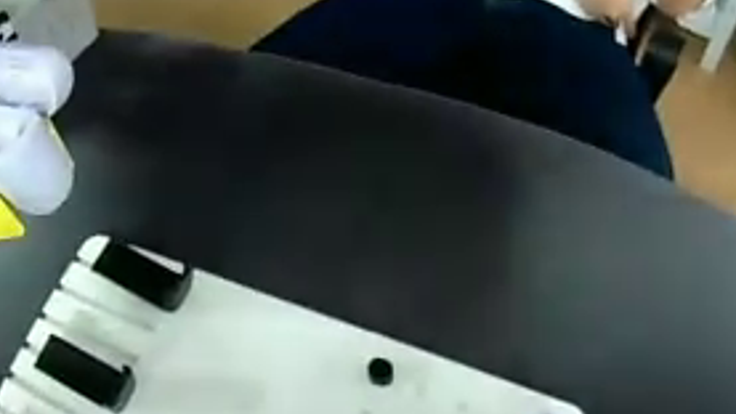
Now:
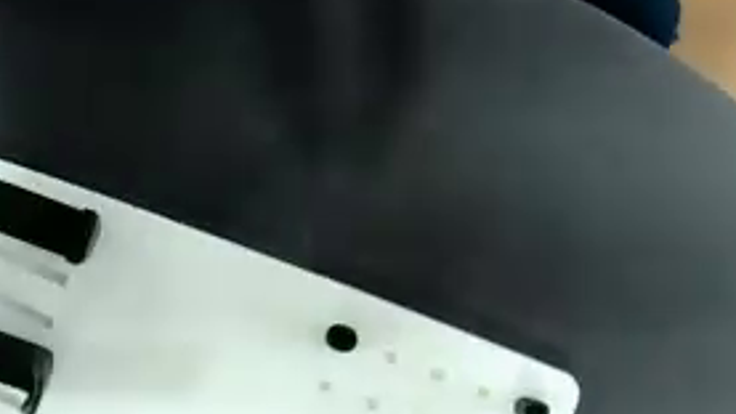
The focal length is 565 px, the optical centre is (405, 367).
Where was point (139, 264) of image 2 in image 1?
[217, 315]
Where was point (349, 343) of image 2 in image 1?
[387, 379]
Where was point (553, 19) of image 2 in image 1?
[544, 146]
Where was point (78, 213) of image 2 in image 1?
[172, 272]
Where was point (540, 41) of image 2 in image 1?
[534, 162]
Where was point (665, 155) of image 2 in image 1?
[643, 238]
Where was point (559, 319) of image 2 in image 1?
[565, 366]
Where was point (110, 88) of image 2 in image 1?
[203, 194]
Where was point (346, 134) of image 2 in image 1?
[387, 231]
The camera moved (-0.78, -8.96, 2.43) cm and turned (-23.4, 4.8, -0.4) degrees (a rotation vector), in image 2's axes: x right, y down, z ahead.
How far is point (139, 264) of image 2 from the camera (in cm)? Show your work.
Same point in image 1: (217, 315)
Lens distortion: too large to triangulate
Depth ≈ 20.9 cm
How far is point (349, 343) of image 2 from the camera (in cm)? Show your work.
Same point in image 1: (387, 379)
Lens distortion: small
With the camera's turn undone = (387, 379) rotated by (23.4, -4.8, 0.4) degrees = (336, 135)
Disparity in y = 135 - 343 = -208 px
Pixels from centre = 135 - 367 = -232 px
Depth = (focal length × move down - pixels from centre × move ahead) / disparity = (565 × (-8.96) - (-232) × 2.43) / (-208) = (-5062.4 - (-563.76)) / (-208) = -4498.64 / (-208) = 21.6 cm
